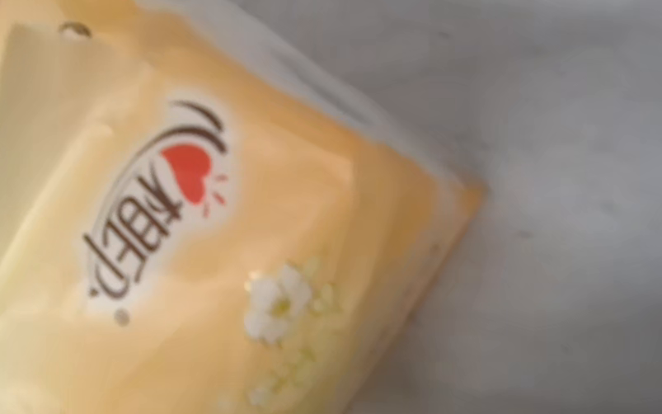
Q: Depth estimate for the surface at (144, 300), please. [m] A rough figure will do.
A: approx. 0.07 m
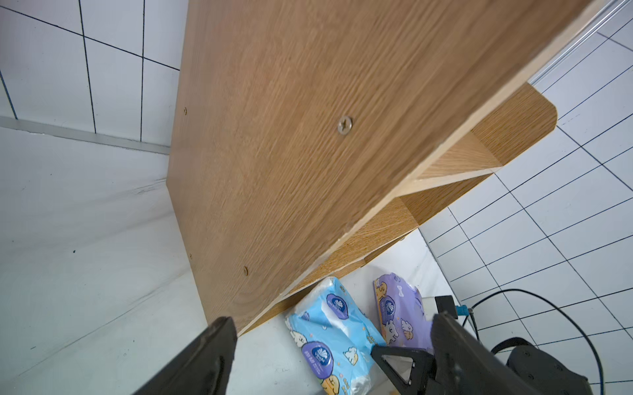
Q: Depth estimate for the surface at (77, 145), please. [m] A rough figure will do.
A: approx. 0.33 m
